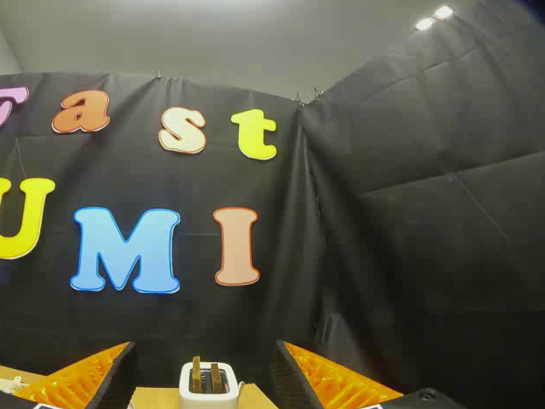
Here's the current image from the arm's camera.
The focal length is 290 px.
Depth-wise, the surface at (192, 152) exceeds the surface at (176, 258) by 6.6 inches.
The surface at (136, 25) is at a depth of 70.9 inches.
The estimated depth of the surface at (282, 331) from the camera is 36.9 inches.
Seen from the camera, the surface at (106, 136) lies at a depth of 34.6 inches.
